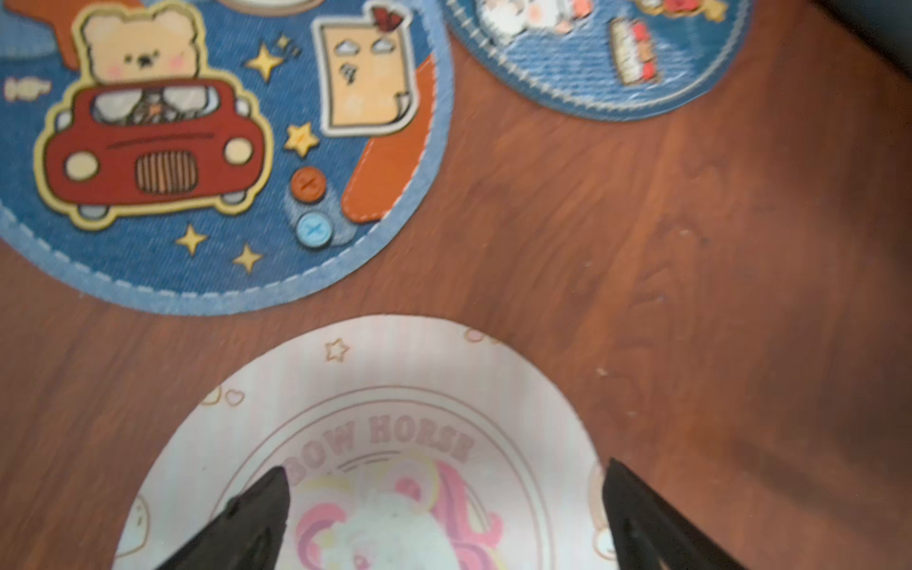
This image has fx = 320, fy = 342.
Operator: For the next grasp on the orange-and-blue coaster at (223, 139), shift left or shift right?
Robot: Left
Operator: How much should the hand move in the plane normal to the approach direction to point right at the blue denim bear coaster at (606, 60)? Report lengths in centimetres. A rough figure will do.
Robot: Right 7 centimetres; up 11 centimetres
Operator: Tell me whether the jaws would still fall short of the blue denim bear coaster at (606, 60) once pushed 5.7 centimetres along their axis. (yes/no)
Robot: Yes
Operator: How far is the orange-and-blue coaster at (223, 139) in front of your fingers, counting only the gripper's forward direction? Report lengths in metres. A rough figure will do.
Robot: Approx. 0.07 metres
